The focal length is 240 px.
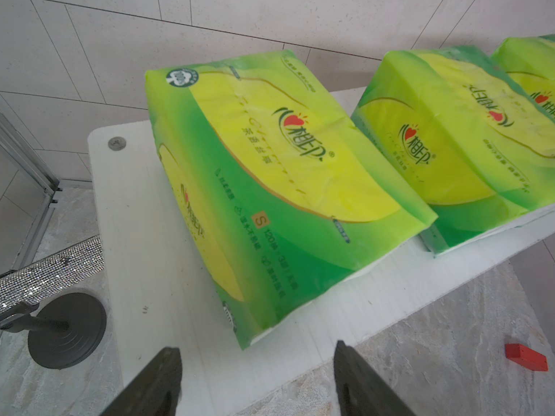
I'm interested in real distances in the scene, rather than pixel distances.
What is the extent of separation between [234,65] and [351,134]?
7.2 centimetres

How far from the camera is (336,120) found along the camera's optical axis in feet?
0.434

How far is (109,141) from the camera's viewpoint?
0.171 m

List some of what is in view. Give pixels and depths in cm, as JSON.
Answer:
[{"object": "glittery microphone", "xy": [15, 285], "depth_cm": 22.5}]

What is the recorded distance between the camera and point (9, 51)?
11.91 inches

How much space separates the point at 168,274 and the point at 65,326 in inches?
15.16

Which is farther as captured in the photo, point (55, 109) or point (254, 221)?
point (55, 109)

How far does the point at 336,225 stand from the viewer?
0.327 feet

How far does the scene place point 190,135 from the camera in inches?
4.18

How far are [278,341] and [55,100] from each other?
18.63 inches

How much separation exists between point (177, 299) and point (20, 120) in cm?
48.9

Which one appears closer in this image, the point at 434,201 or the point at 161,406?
the point at 161,406

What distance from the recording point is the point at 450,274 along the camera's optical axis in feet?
0.600

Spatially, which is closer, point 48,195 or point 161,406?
point 161,406

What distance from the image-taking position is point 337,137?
0.125 meters

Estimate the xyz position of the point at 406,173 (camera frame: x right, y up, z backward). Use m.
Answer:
(0.093, 0.023, -0.185)

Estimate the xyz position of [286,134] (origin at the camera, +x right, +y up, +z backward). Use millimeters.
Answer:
(4, 33, -118)

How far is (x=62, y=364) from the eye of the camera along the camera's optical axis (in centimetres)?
35.1
